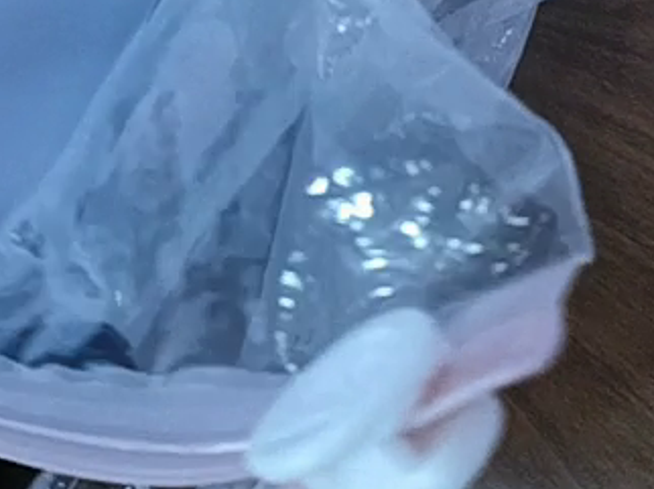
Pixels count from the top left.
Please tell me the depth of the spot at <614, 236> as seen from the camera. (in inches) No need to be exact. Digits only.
10
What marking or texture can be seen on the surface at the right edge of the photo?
It has a streaky, wood-like grain.
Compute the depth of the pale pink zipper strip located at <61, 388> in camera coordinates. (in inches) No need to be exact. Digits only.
5
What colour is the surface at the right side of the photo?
Dark brown
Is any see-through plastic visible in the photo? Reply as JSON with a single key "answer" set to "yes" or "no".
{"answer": "yes"}
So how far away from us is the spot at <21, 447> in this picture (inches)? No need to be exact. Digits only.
4
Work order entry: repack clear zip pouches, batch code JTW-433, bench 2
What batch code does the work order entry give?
The batch code is JTW-433.
